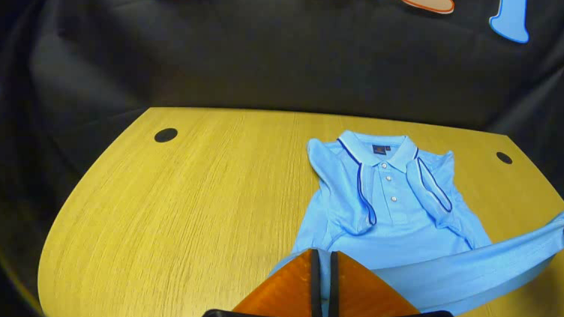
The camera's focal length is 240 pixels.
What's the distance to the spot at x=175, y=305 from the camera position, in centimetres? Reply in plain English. The distance between the lens and the spot at x=175, y=305 is 20.5 centimetres.
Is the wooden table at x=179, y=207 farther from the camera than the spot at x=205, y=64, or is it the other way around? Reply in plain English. In this photo, of the wooden table at x=179, y=207 and the spot at x=205, y=64, the more distant one is the spot at x=205, y=64.
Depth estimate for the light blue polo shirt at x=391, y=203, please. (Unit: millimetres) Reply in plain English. Along the camera's viewing axis, the light blue polo shirt at x=391, y=203 is 318 millimetres out.
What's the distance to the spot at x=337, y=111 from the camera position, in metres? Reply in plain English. Measured from the camera, the spot at x=337, y=111 is 0.535 metres away.
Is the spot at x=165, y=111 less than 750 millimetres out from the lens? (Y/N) Y.
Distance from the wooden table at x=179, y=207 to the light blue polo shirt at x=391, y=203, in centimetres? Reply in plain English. The distance separating the light blue polo shirt at x=391, y=203 and the wooden table at x=179, y=207 is roughly 31.1 centimetres.
